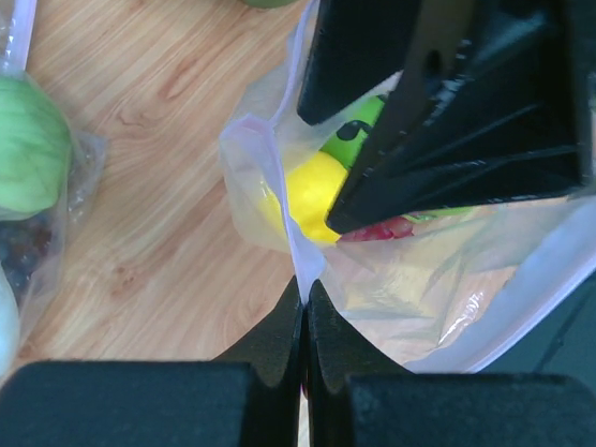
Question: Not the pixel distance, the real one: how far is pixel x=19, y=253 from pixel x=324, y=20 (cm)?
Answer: My estimate is 26.9 cm.

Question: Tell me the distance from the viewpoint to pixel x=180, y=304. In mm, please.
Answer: Roughly 347 mm from the viewpoint.

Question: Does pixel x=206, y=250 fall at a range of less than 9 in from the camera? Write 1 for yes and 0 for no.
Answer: 0

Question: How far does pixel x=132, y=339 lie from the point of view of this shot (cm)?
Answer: I'd estimate 33.7 cm.

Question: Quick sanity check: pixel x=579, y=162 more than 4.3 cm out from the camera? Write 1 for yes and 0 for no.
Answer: 1

